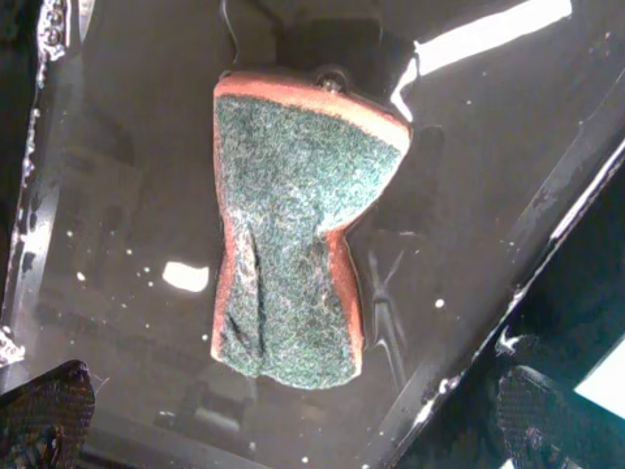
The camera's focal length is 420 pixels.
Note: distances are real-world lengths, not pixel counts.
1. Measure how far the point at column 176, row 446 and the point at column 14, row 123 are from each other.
~14.8 cm
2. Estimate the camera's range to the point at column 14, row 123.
~12.6 cm
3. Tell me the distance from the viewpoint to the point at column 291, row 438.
~18.3 cm
